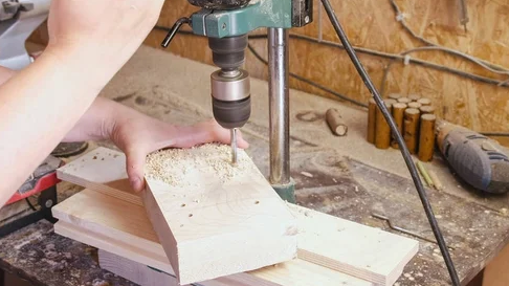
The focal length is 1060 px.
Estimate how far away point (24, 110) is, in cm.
107.8
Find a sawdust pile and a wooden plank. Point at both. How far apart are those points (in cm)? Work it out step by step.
Sawdust pile: at (195, 160), depth ≈ 141.8 cm
Wooden plank: at (313, 226), depth ≈ 137.4 cm
Difference in the image plane ≈ 17.8 cm
Depth difference = 141.8 − 137.4 = 4.4 cm
Total distance = √(difference in the image plane² + depth difference²) = √(17.8² + 4.4²) = 18.3 cm
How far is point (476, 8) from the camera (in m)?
1.799
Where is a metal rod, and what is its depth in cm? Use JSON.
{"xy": [278, 106], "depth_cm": 145.4}
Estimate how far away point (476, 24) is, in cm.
181.1
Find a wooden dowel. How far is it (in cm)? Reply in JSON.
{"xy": [382, 129], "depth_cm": 179.8}
